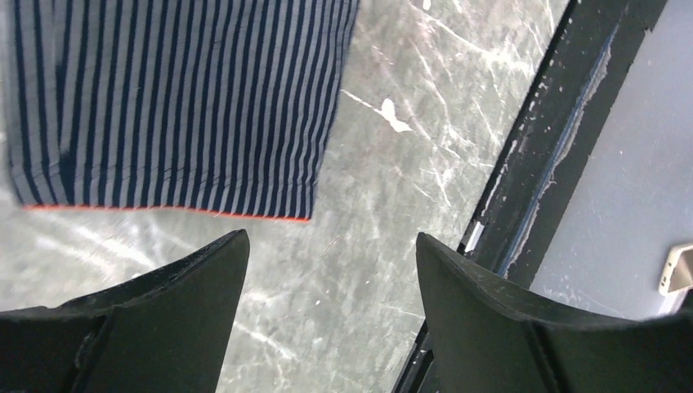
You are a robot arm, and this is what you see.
[request] left/right distance from the fingertips to the striped cloth near 169,106
(Unit: millimeters) No need to be exact. Number only. Positive means left.
[reply] 93
[request] How far forward until the jaws are level with the striped cloth near 169,106? (Unit: millimeters) No need to be exact. Number only.
[reply] 82
